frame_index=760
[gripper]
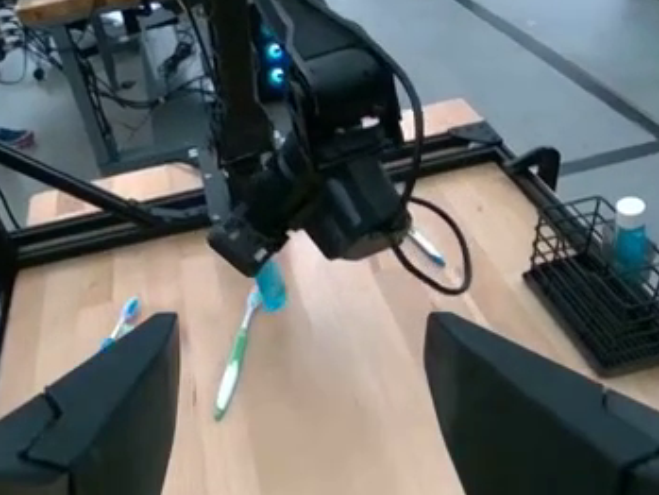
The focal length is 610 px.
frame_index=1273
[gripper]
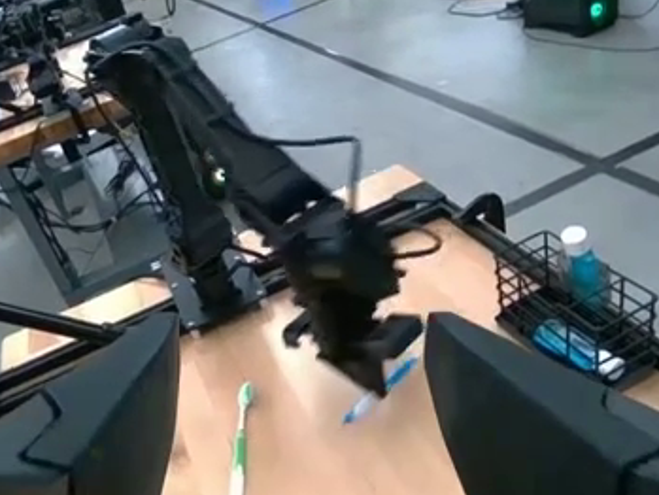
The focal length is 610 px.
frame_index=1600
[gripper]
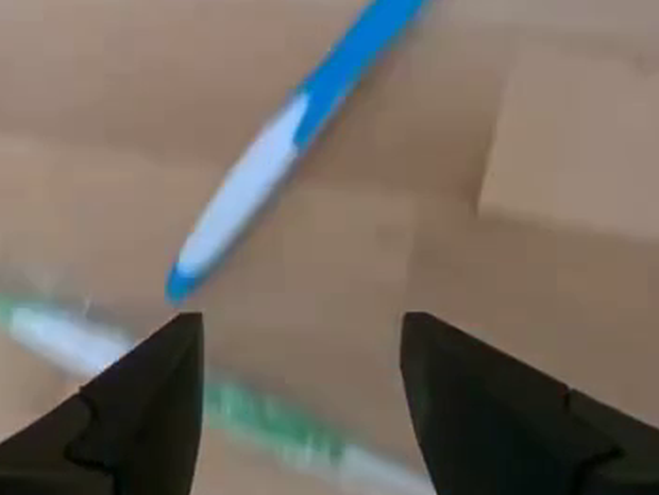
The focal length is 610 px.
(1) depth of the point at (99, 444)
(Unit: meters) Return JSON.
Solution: {"answer_m": 0.06}
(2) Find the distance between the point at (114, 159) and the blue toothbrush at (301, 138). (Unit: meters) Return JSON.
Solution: {"answer_m": 0.06}
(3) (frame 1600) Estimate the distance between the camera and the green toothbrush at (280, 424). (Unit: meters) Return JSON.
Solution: {"answer_m": 0.19}
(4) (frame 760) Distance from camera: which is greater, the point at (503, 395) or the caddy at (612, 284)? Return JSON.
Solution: {"answer": "caddy at (612, 284)"}
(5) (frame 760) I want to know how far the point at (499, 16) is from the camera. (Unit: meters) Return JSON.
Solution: {"answer_m": 3.43}
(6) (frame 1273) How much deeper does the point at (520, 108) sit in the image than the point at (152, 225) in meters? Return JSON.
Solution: {"answer_m": 0.61}
